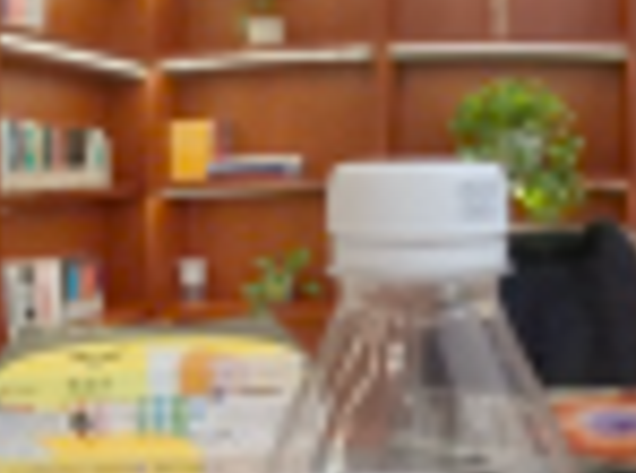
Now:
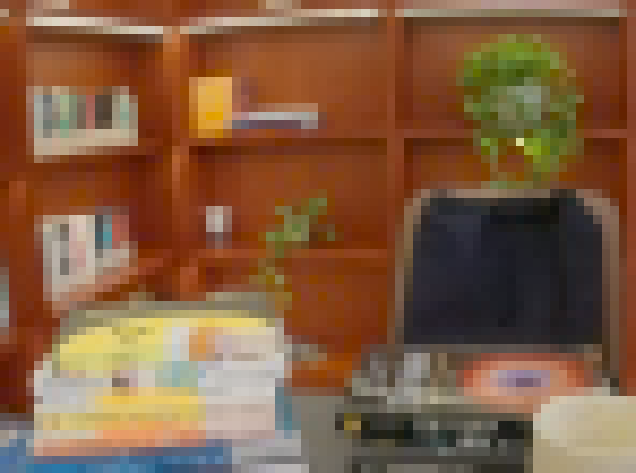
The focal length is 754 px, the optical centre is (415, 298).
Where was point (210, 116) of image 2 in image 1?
[188, 162]
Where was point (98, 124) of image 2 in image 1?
[69, 163]
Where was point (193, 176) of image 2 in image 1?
[168, 225]
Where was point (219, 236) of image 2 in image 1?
[194, 290]
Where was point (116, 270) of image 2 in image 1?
[82, 323]
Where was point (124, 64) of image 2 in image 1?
[99, 101]
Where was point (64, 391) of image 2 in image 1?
[3, 430]
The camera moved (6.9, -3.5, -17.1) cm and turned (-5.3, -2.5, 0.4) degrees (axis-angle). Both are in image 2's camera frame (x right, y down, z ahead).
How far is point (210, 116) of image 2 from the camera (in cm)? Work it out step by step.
Match in image 1: (188, 162)
Lens distortion: too large to triangulate
Depth by eye ≈ 267.0 cm
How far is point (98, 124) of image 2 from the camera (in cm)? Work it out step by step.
Match in image 1: (69, 163)
Lens distortion: too large to triangulate
Depth by eye ≈ 240.1 cm
